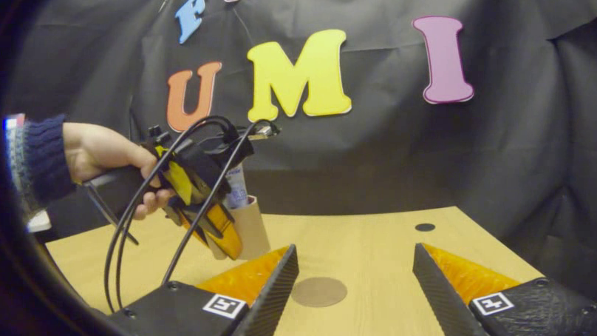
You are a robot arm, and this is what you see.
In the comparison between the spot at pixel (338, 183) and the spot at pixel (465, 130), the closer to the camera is the spot at pixel (465, 130).
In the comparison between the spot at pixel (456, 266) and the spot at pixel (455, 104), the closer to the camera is the spot at pixel (456, 266).
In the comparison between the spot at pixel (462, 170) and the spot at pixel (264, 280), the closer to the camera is the spot at pixel (264, 280).
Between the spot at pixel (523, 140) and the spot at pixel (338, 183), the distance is 22.3 inches.
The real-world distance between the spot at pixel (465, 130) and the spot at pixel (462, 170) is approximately 5.1 inches.
